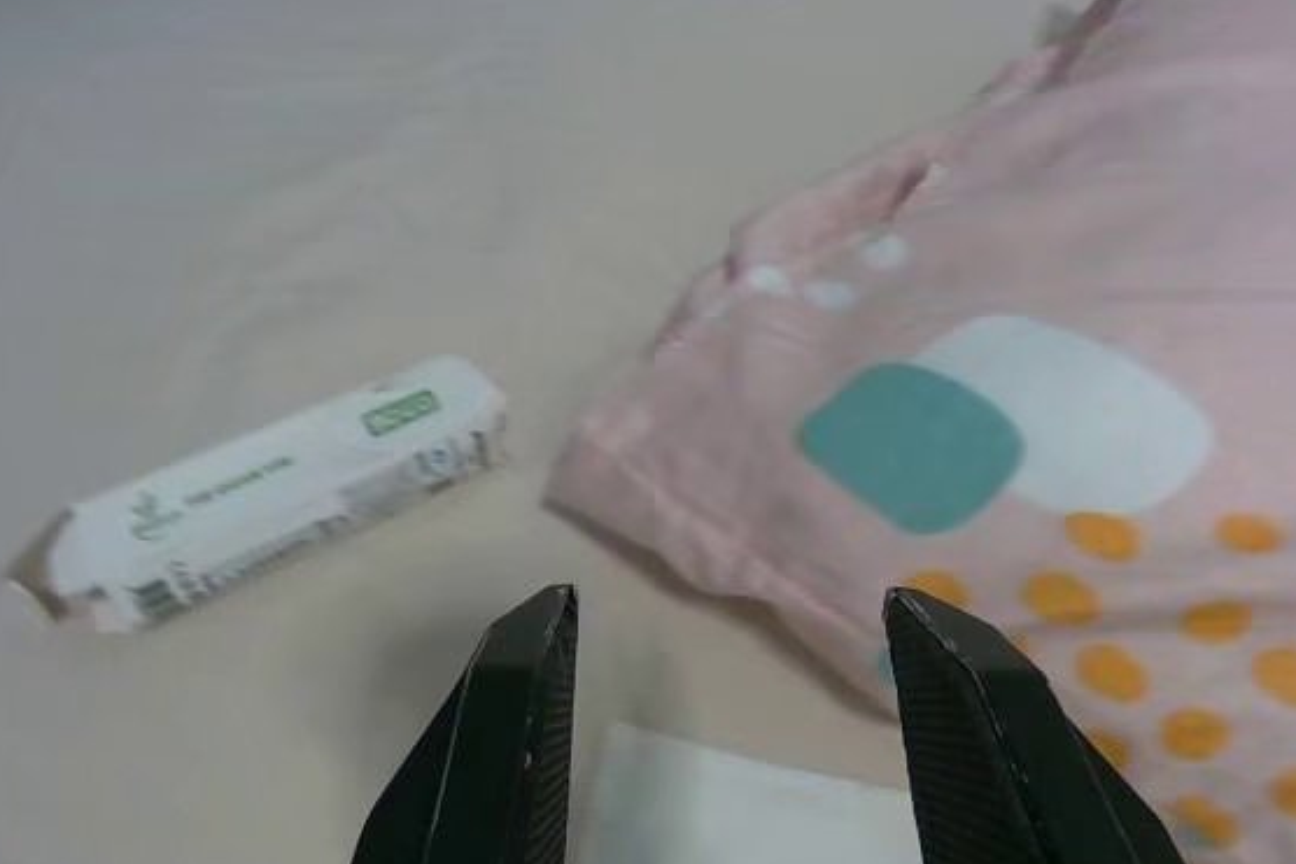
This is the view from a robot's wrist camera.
The real width of the white packet at pixel column 259, row 522 is roughly forty-three millimetres.
At its longest, the white packet at pixel column 259, row 522 measures roughly one hundred fifty-nine millimetres.
